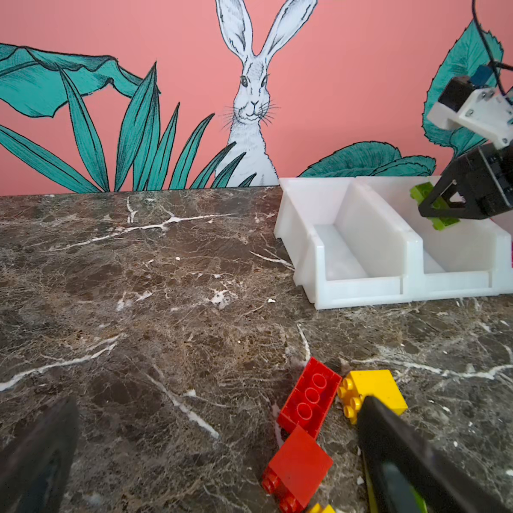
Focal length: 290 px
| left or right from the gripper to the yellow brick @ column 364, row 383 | Right. |
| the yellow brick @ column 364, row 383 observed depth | 256 mm. |
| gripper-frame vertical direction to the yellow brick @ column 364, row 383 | Down. |
